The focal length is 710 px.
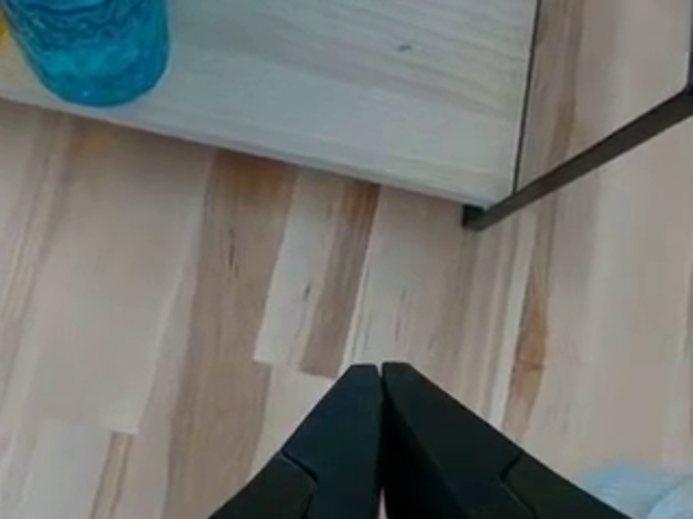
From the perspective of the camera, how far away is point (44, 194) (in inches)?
13.48

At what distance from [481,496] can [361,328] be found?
0.966 ft

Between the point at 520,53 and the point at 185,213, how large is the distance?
0.18 m

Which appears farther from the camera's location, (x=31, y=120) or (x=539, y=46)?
(x=539, y=46)

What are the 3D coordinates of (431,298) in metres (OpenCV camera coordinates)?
(0.044, 0.021, 0.369)

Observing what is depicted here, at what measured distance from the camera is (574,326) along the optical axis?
0.38 metres

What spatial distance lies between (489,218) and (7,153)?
24.1 cm

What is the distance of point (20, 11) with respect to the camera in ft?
0.78

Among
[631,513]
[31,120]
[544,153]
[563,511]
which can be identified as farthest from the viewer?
[544,153]

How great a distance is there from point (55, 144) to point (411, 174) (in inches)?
7.00

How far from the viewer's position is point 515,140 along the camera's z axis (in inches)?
13.57

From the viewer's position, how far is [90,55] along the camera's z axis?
0.883ft

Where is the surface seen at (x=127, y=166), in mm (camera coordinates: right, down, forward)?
(-111, -47, 352)

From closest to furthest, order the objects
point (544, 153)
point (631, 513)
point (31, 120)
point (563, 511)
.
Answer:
point (563, 511) → point (631, 513) → point (31, 120) → point (544, 153)

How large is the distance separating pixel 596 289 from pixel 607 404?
62mm

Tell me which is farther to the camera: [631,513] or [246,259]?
[246,259]

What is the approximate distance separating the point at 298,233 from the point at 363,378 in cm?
26.7

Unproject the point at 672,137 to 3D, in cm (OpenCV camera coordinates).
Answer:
(18.8, -7.0, 41.4)

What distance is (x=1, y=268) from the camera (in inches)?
13.06

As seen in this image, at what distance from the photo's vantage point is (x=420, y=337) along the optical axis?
0.36m

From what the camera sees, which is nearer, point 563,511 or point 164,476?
point 563,511

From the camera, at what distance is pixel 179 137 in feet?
1.06

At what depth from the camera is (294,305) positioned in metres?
0.35
